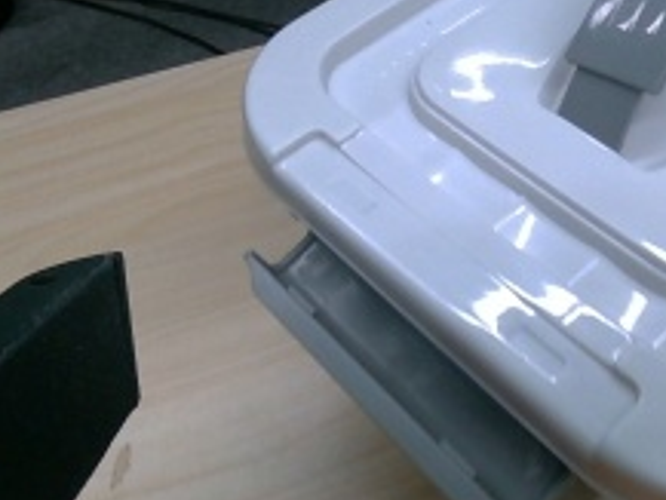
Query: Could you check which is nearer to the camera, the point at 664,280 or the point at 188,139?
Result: It's the point at 664,280.
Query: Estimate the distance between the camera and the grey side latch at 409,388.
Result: It's 5.8in away.
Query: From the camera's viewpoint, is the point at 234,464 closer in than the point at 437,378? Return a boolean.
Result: False
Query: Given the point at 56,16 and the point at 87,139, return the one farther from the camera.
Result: The more distant is the point at 56,16.
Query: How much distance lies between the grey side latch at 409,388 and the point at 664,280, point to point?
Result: Approximately 2.3in.
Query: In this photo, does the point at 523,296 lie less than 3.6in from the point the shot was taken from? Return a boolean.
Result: False
